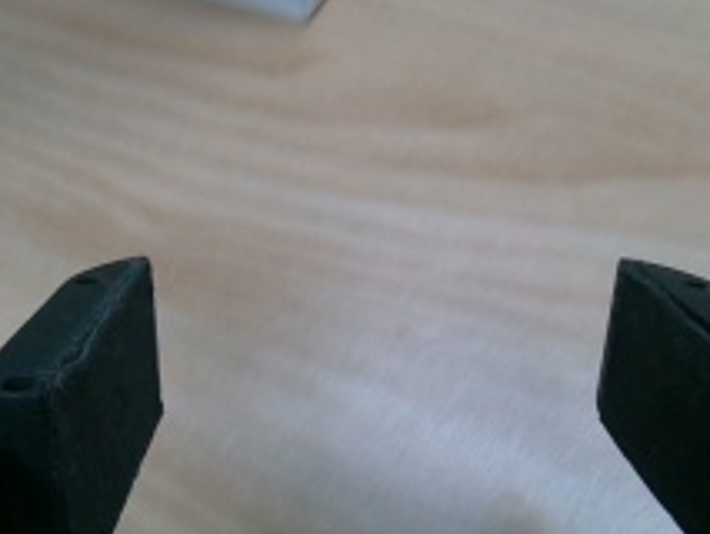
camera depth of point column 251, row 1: 209 mm
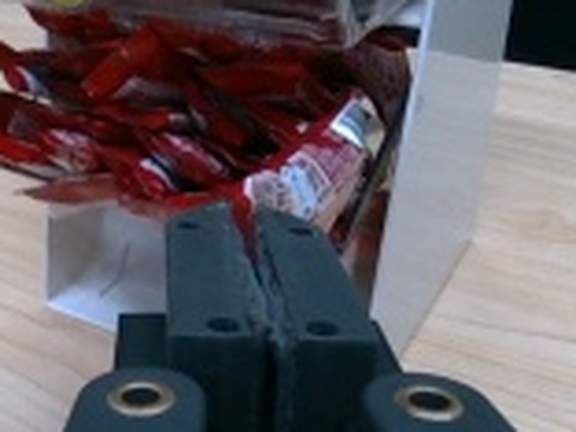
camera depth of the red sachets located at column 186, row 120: 235 mm
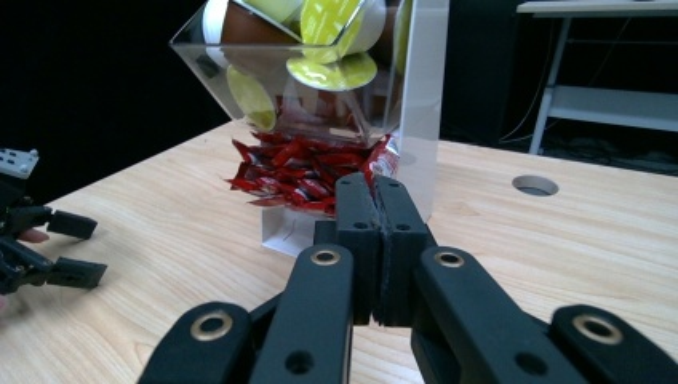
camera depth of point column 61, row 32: 875 mm
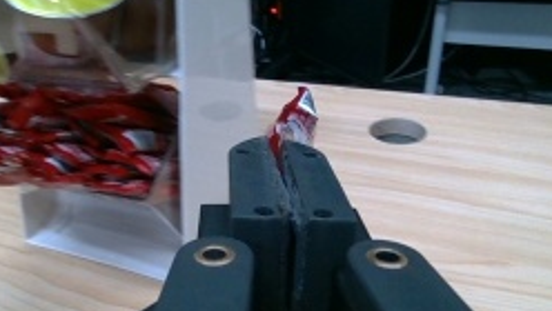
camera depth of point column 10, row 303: 289 mm
